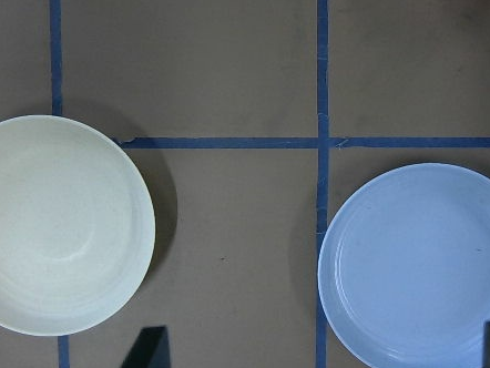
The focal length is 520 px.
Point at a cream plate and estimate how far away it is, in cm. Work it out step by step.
Position in the image: (44, 224)
Opposite edges: (44, 115), (44, 336)
Size in the image = 336 - 115 = 221 px
True size ≈ 20.0 cm
Distance = focal length · true size / size in the image = 520 · 20.0 / 221 = 47.1 cm
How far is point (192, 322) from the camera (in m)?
0.493
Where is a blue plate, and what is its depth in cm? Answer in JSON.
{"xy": [429, 272], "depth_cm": 48.6}
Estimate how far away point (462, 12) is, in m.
0.472
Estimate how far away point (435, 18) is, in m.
0.473
